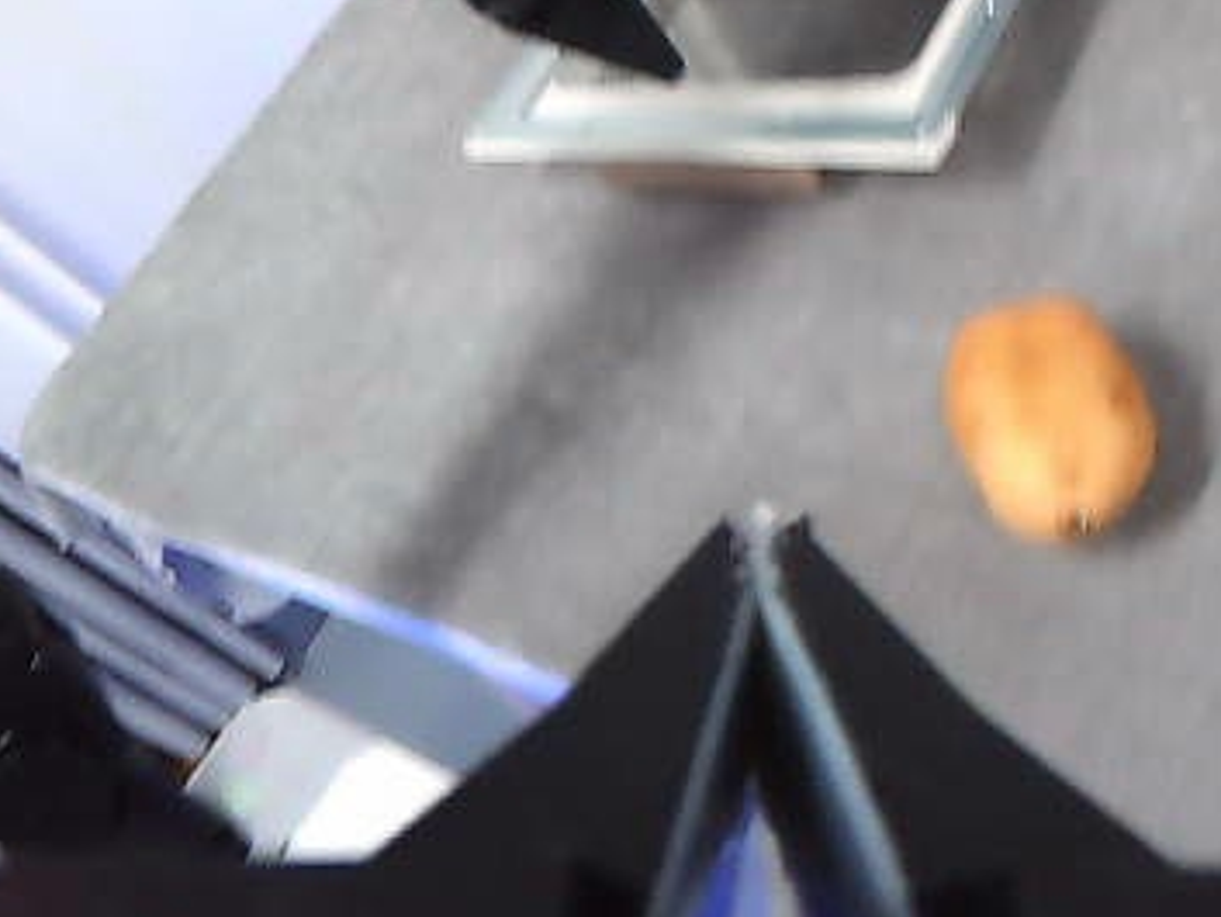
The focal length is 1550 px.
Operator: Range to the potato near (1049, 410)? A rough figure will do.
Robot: 49 cm
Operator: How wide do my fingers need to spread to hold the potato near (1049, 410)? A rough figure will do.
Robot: 6 cm
